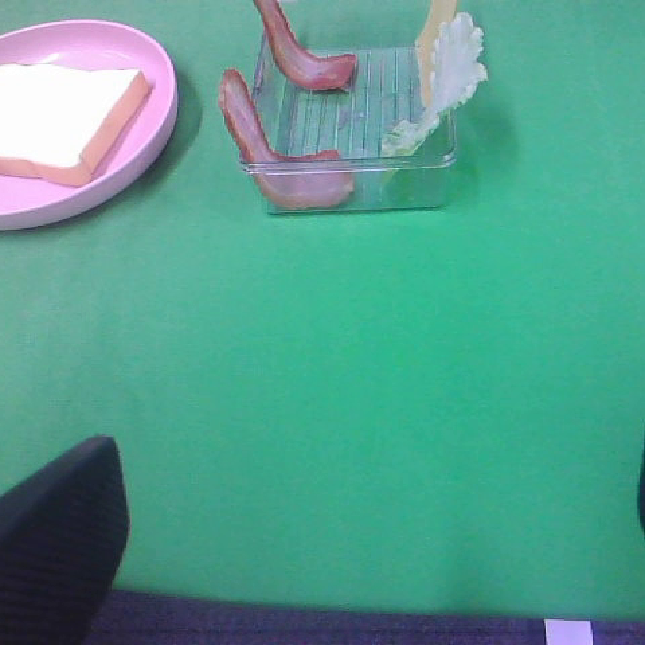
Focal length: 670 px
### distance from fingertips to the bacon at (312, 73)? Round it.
44 cm

